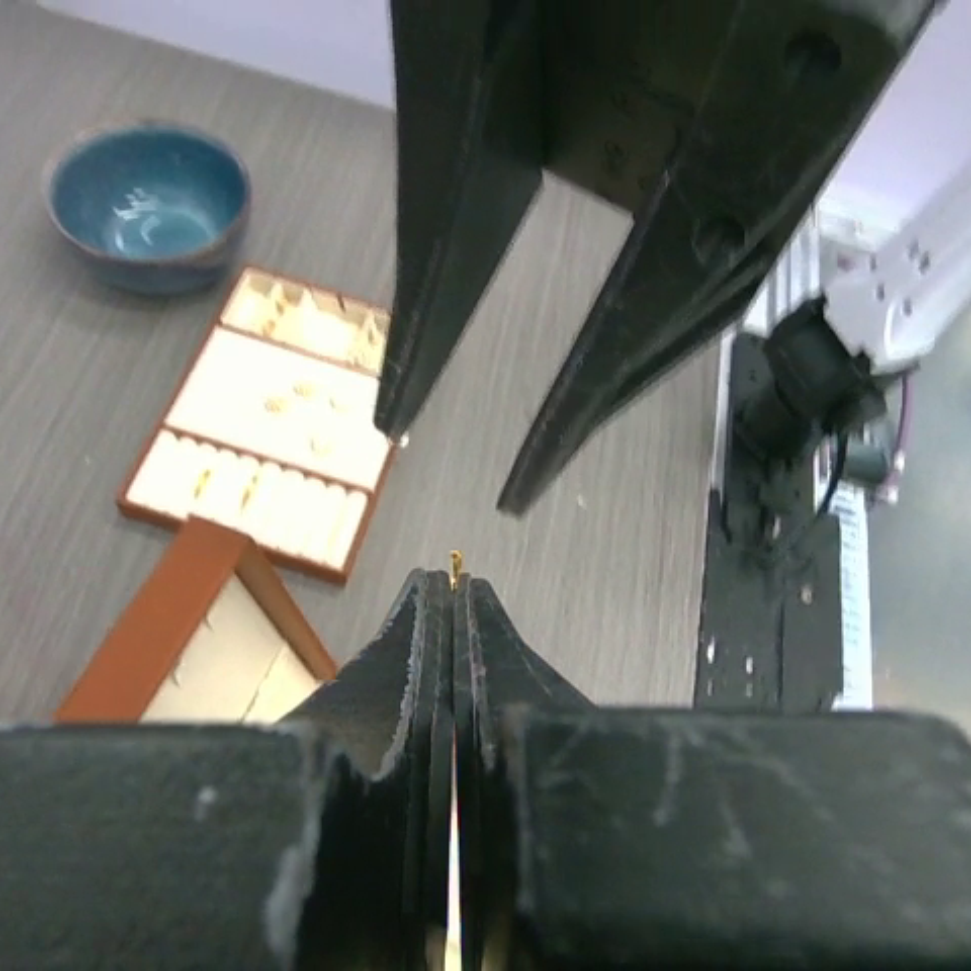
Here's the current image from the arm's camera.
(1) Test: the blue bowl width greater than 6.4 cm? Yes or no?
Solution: yes
